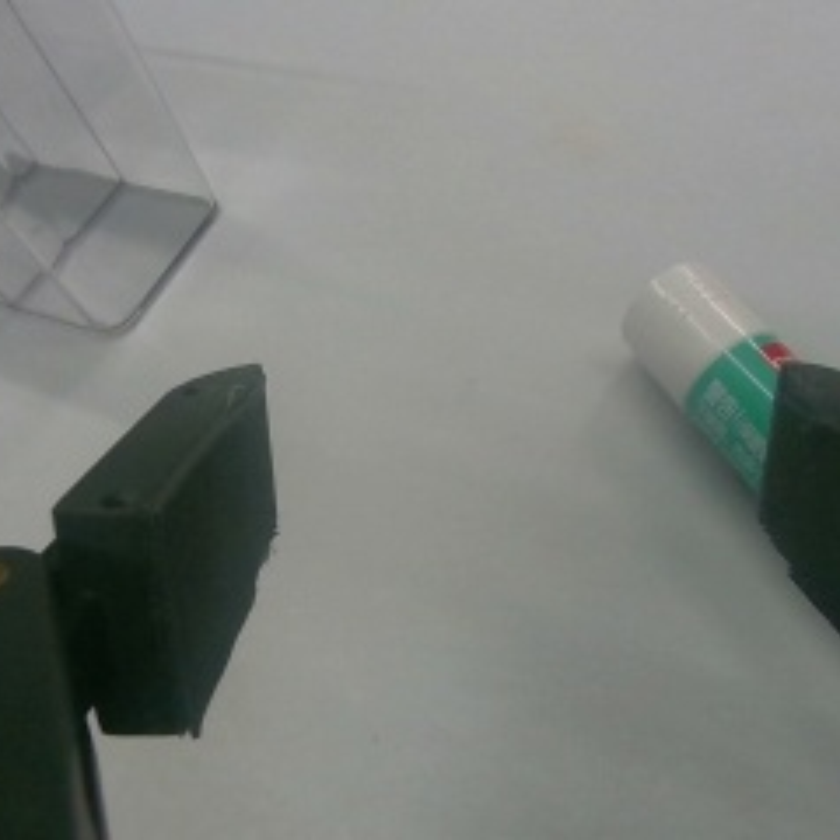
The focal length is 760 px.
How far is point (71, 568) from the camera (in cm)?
6.9
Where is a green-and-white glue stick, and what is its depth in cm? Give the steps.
Pixel: (708, 351)
Edges: (682, 404), (766, 331)
Apparent span = √((766 − 682)² + (404 − 331)²) = 111 px
Physical span ≈ 2.3 cm
Distance from the camera = focal length × physical span / apparent span = 760 × 2.3 / 111 = 15.7 cm
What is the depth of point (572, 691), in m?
0.152
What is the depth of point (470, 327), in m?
0.206
